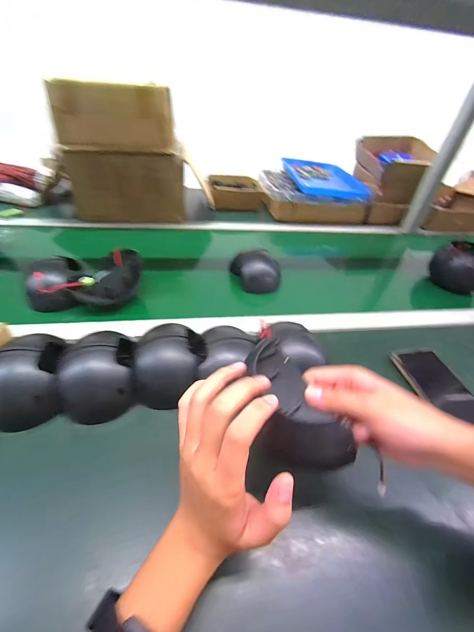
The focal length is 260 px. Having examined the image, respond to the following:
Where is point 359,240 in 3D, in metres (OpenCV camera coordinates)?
(0.467, -0.290, 0.992)

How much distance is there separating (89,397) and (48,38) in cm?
165.5

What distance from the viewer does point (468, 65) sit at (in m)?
0.668

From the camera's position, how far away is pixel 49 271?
47.2 cm

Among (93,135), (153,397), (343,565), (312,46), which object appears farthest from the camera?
(312,46)

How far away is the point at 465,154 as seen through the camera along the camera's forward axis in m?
1.640

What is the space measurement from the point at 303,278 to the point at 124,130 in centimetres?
81.4

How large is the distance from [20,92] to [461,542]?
1.963 metres

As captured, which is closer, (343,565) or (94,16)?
(343,565)

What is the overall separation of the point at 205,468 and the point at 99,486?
26.28 inches

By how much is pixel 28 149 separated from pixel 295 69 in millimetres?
1302

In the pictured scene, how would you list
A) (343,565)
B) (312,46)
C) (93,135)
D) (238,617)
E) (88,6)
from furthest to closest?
(88,6)
(312,46)
(93,135)
(343,565)
(238,617)

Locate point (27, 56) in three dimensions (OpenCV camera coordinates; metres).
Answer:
(-0.911, -1.126, 1.128)

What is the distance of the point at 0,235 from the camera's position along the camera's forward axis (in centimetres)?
68.7

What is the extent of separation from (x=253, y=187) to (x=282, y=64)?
536 mm

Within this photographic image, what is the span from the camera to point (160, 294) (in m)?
0.867

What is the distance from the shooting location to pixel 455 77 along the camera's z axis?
2.307 ft

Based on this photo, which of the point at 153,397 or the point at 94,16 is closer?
the point at 153,397

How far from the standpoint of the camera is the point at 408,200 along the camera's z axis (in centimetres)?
85.8

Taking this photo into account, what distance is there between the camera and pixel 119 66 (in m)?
1.203

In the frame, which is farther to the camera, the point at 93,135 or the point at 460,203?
the point at 460,203

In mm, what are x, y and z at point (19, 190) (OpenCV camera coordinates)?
(-650, -374, 776)

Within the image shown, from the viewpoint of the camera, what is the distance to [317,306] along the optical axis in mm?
1189
